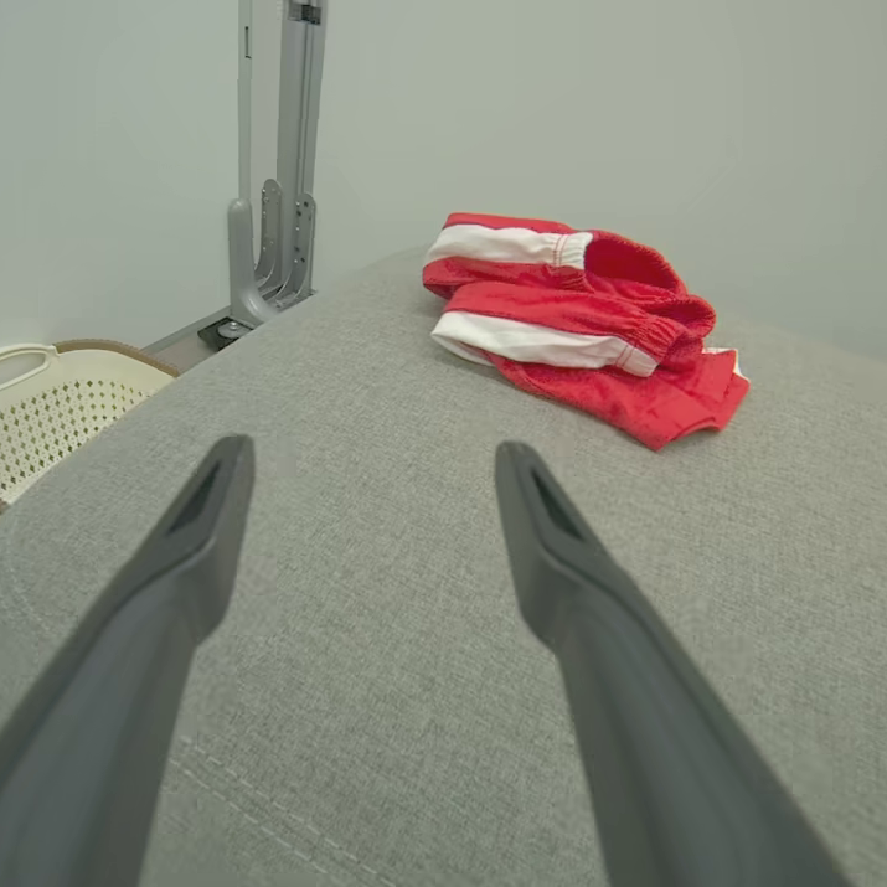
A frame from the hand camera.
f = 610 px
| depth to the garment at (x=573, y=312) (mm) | 303 |
